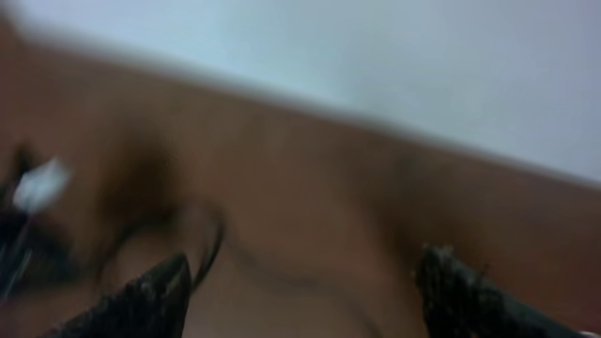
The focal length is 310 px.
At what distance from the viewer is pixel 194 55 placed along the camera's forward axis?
73.3 centimetres

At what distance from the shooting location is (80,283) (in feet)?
1.569

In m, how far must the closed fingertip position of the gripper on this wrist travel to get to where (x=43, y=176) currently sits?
0.355

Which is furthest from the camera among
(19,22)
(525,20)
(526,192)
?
(19,22)

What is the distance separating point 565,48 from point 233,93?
607 millimetres

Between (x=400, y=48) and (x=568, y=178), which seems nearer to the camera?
(x=400, y=48)

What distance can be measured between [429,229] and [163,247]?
1.537ft

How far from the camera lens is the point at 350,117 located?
681 millimetres

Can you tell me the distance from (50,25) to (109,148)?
0.478 metres

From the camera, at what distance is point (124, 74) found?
0.719 metres

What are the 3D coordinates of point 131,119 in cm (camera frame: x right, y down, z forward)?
(-35.6, -10.3, 65.1)

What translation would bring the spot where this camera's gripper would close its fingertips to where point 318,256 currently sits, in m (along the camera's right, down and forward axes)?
(0.036, 0.117, 0.424)

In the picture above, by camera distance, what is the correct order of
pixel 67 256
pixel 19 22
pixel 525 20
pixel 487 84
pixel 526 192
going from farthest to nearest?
pixel 19 22 → pixel 526 192 → pixel 487 84 → pixel 525 20 → pixel 67 256

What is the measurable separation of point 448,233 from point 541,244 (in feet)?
0.554

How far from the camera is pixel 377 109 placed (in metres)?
0.679

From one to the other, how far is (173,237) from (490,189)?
0.609m

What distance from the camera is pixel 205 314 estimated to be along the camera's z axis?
18.26 inches

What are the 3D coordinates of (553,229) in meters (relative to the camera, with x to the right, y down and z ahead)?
(0.477, 0.116, 0.562)

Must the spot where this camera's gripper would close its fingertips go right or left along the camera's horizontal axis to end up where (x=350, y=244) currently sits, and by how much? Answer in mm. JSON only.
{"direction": "right", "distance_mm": 93}

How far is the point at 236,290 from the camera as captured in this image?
0.484 meters

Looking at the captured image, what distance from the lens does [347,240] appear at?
0.535 meters

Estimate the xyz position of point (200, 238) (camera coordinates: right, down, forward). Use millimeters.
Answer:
(-168, 122, 526)

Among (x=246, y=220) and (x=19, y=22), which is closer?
(x=246, y=220)

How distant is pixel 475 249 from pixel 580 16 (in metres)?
0.382

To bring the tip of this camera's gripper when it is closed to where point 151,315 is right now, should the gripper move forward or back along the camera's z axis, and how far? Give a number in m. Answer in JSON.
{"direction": "back", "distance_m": 0.025}

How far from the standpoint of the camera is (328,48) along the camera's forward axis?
59.6cm

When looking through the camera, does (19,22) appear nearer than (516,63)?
No
